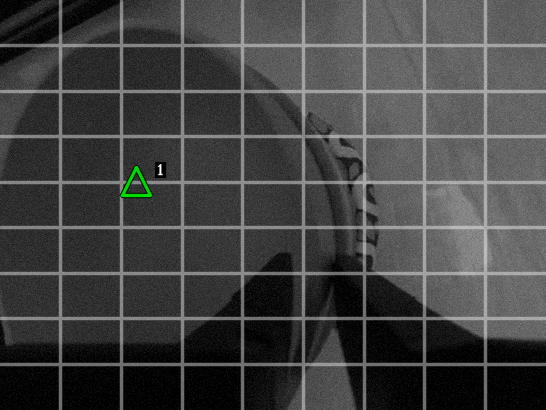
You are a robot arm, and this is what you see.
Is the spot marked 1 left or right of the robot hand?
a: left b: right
a
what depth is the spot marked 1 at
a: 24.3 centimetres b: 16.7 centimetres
b
